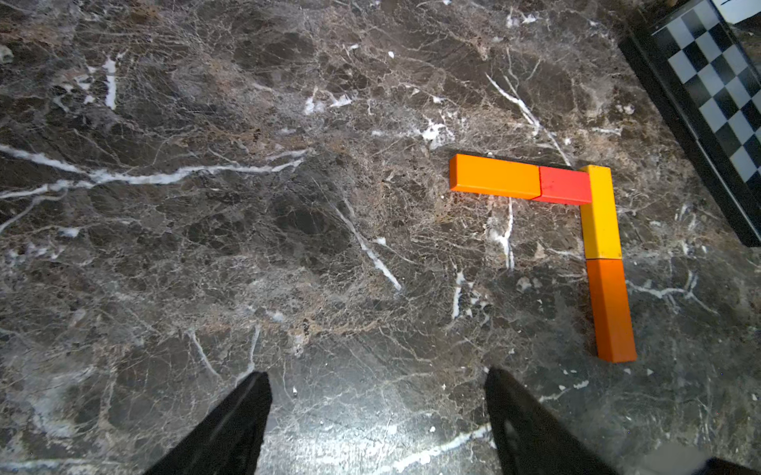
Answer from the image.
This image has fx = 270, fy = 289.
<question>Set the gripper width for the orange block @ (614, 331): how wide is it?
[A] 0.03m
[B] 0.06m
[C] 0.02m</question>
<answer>[A]</answer>
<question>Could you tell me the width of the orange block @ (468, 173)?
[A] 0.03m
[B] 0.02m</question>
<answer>[A]</answer>
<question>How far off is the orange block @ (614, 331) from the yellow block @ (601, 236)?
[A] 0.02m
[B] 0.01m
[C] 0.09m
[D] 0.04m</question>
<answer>[C]</answer>
